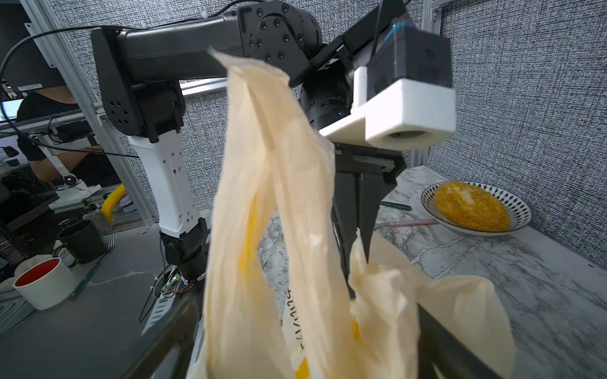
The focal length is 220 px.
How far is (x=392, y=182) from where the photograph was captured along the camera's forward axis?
18.6 centimetres

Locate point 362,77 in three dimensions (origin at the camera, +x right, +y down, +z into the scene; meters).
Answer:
(0.033, -0.059, 0.122)

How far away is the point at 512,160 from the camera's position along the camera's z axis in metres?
0.543

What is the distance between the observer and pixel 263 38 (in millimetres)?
192

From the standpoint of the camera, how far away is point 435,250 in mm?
501

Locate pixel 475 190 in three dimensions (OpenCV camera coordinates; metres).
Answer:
(0.400, 0.002, 0.516)

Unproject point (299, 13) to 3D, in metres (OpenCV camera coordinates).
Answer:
(-0.004, -0.155, 0.201)

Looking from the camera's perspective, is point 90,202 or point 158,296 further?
point 90,202

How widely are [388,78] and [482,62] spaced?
675mm

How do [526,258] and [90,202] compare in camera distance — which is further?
[90,202]

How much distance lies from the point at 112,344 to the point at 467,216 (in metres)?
0.788

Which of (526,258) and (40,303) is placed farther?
(40,303)

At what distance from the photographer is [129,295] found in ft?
1.719

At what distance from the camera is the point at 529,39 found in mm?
457

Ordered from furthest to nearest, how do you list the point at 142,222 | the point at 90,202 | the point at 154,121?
the point at 90,202 > the point at 142,222 > the point at 154,121

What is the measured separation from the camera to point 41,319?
0.502m

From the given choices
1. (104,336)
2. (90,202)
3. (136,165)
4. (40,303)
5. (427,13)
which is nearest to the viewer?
(104,336)

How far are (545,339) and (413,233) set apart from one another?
10.11 inches

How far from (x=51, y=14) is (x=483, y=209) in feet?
3.801

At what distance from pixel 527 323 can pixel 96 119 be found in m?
1.093

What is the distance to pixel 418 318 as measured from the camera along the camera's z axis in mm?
78

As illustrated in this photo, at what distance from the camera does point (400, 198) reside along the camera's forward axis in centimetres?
69.1

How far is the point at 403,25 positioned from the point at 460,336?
164mm
